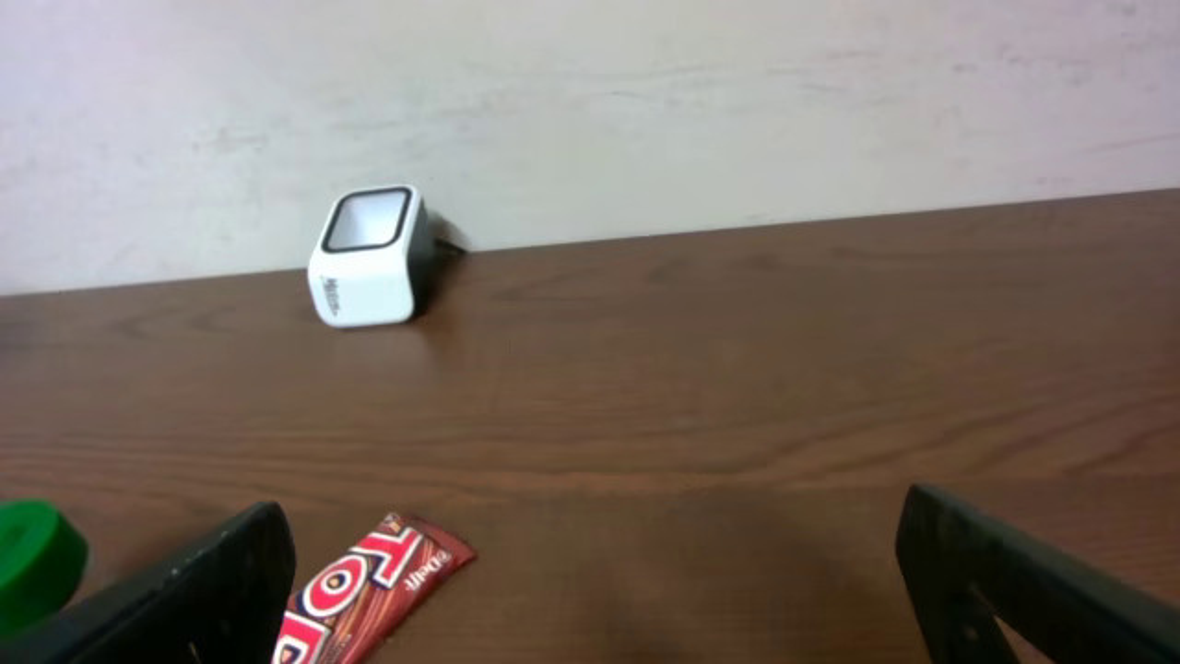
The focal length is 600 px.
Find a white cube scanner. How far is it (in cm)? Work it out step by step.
Location: (371, 268)
Edges: (310, 262), (435, 250)
Apparent size = √((435 - 310)² + (262 - 250)²) = 126 px
True size ≈ 10.7 cm
Distance from the camera = focal length · true size / apparent size = 600 · 10.7 / 126 = 51.0 cm
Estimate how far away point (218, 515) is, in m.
0.34
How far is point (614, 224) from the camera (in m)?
0.58
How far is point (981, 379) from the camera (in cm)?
35.3
